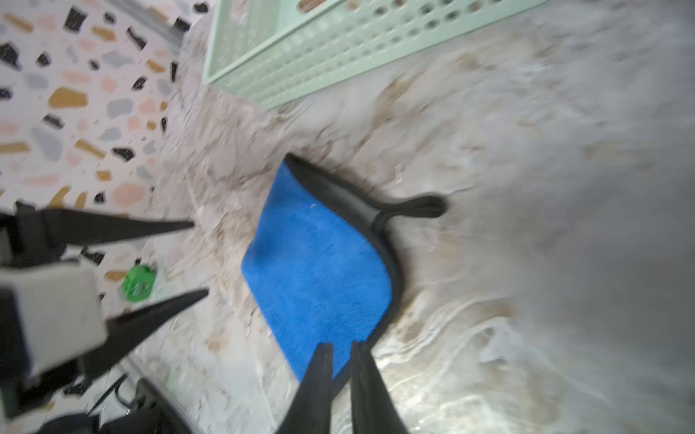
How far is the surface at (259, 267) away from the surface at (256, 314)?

0.070 m

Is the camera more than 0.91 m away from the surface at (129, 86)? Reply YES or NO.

NO

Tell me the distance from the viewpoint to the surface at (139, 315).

0.156 m

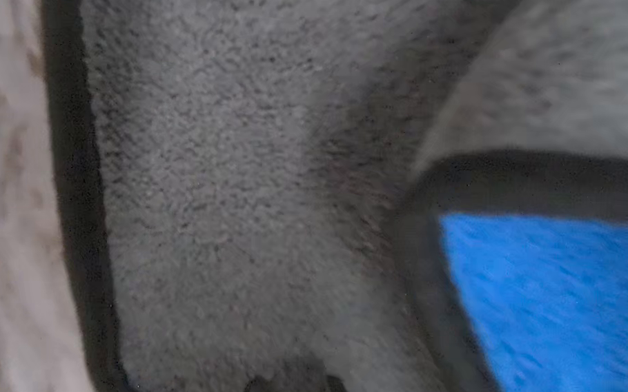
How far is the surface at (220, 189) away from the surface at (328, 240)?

0.024 m

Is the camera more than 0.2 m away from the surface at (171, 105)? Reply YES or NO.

NO

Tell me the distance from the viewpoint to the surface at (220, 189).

0.094 m

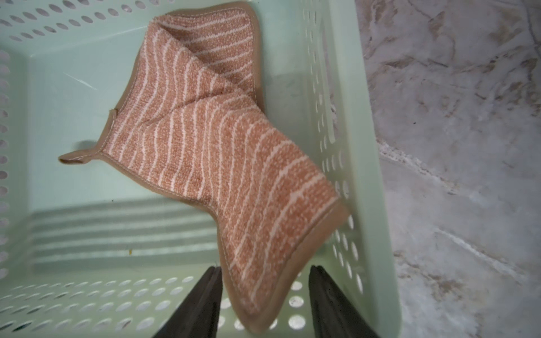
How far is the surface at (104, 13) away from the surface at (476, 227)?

0.365 m

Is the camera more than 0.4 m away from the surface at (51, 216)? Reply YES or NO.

NO

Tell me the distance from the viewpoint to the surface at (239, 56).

0.173 m

